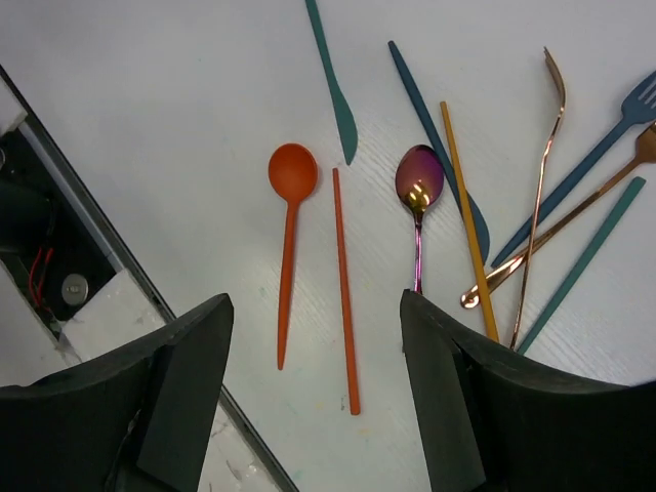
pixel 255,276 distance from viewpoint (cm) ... 33
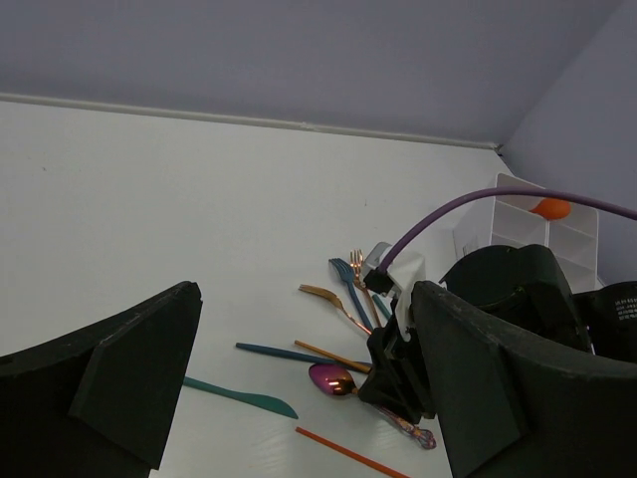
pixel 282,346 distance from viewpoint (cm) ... 45
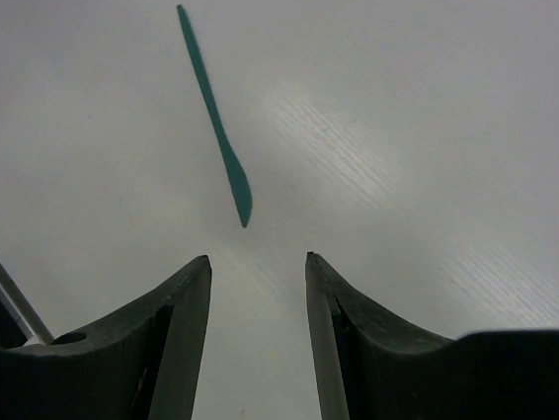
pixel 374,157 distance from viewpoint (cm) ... 28
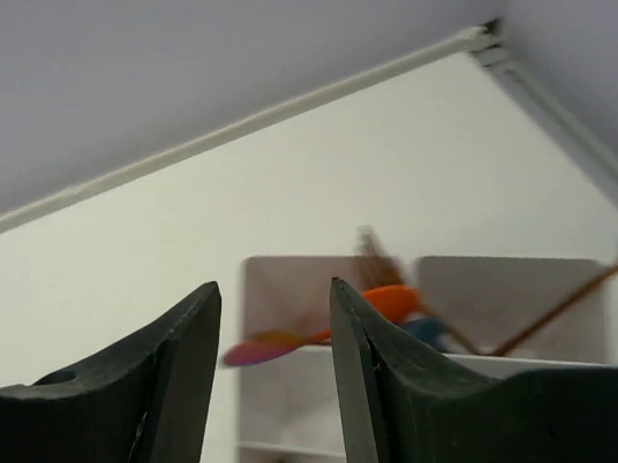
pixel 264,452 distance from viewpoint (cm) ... 25
